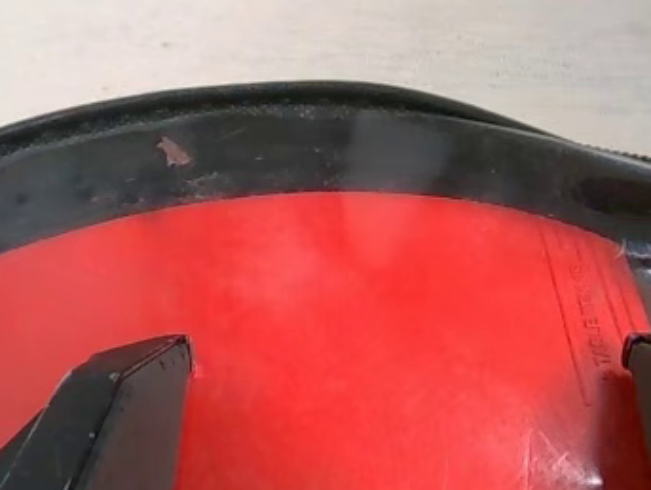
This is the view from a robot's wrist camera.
For the spot at pixel (260, 426) and the spot at pixel (103, 219), which is farther from the camera? Tell me briefly.
Answer:
I'd go with the spot at pixel (103, 219).
Estimate the camera's range to the table tennis paddle seen at (369, 407). Tell me briefly.
Answer:
Roughly 0.106m from the viewpoint.
closer one? the spot at pixel (67, 164) / the spot at pixel (574, 365)
Tell me briefly.
Answer:
The spot at pixel (574, 365) is closer.
